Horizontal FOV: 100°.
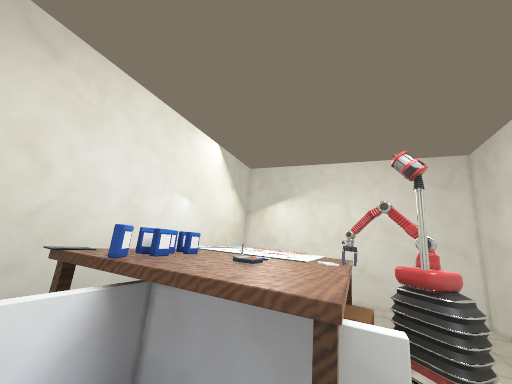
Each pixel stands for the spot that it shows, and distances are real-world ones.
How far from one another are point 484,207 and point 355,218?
1734 mm

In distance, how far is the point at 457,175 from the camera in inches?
139.09

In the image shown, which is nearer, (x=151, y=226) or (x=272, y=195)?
(x=151, y=226)

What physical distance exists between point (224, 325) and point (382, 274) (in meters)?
3.556

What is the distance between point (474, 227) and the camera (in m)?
3.297

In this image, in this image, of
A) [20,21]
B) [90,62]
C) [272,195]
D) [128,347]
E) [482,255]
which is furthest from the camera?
[272,195]

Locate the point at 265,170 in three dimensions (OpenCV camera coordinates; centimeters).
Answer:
(22.2, -50.2, 502.2)

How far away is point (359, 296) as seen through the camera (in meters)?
3.691

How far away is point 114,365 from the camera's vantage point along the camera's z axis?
1050mm

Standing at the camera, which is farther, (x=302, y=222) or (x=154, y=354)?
(x=302, y=222)

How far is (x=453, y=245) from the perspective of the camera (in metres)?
3.347

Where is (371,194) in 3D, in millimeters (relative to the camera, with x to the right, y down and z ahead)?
(2141, 46, 3988)

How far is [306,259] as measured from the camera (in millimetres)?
2097

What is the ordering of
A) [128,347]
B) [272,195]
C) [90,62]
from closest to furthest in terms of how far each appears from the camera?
[128,347]
[90,62]
[272,195]

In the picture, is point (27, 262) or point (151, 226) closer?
point (27, 262)

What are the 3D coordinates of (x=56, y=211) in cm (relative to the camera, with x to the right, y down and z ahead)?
(-168.1, 16.4, 181.3)

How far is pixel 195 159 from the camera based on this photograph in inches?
134.12

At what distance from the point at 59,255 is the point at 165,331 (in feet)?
2.423

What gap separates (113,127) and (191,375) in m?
2.303

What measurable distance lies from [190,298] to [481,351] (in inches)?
68.47

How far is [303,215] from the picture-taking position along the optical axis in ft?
14.474

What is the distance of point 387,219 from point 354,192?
720 mm

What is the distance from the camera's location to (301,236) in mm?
4328
